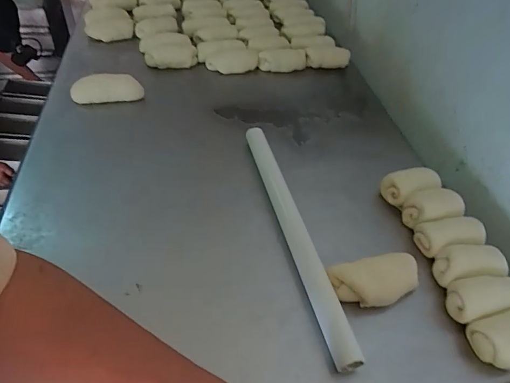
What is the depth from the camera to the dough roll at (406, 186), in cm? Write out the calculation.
Opposite edges: (383, 197), (435, 172)
Actual span across the view ≈ 9.5 cm
Span in pixels = √((435 - 383)² + (197 - 172)²) = 58 px
Focal length ≈ 360 px
Depth = focal length × actual span / span in pixels = 360 × 9.5 / 58 = 59.0 cm
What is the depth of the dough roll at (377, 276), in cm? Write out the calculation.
Opposite edges: (333, 287), (418, 270)
Actual span across the view ≈ 11.2 cm
Span in pixels = √((418 - 333)² + (287 - 270)²) = 87 px
Depth = focal length × actual span / span in pixels = 360 × 11.2 / 87 = 46.3 cm
